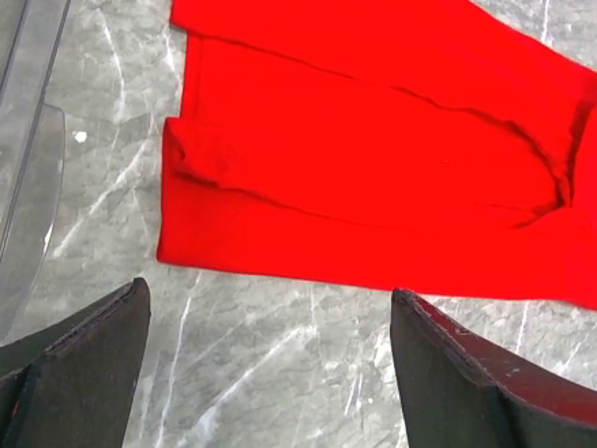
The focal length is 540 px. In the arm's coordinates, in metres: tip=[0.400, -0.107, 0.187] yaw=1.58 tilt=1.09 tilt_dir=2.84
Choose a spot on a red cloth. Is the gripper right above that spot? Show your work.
Red cloth: at (371, 135)
Where the gripper would land: (127, 299)
Gap right in the picture ≈ 0.164 m
Gap up in the picture ≈ 0.119 m
Picture right, in the arm's axes = (cos(yaw), sin(yaw)) = (cos(1.58), sin(1.58)) = (-0.009, 1.000)
Picture up, in the arm's axes = (-sin(yaw), cos(yaw)) = (-1.000, -0.009)
Move = gap right · picture right + gap up · picture up = 0.164 · (-0.009, 1.000) + 0.119 · (-1.000, -0.009) = (-0.120, 0.163) m
New position = tip + move = (0.400, -0.107) + (-0.120, 0.163) = (0.280, 0.056) m
Distance to move = √((-0.120)² + 0.163²) = 0.202 m
Lined up (within 0.02 m)? 0.202 ≥ 0.02, so no
